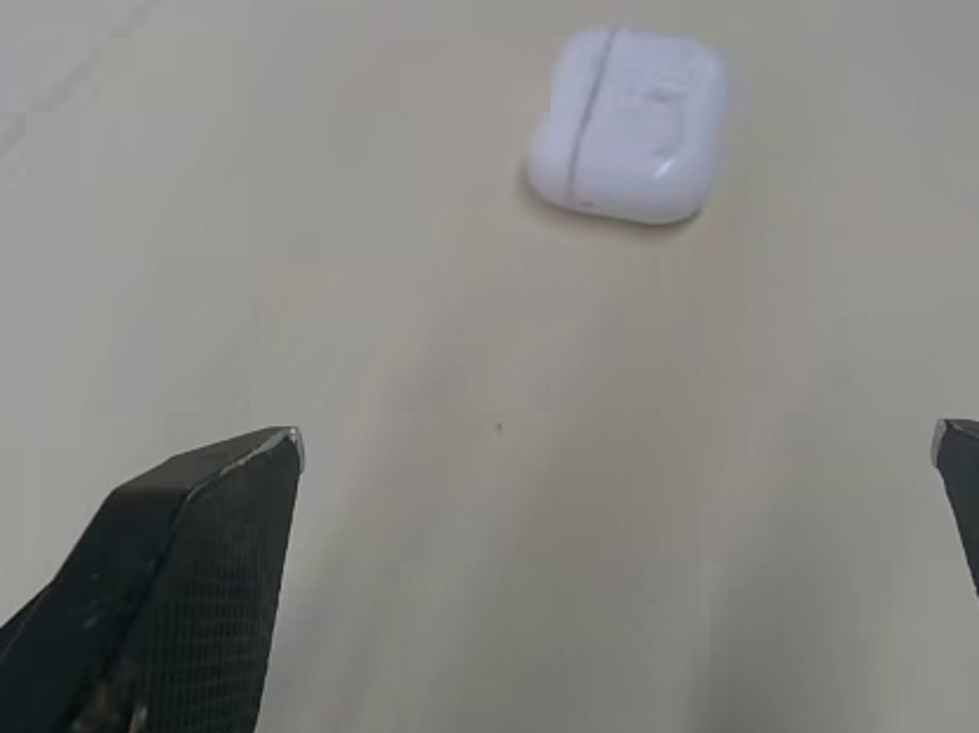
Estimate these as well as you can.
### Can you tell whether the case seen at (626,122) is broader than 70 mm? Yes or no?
no

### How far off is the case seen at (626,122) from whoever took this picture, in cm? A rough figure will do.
22 cm

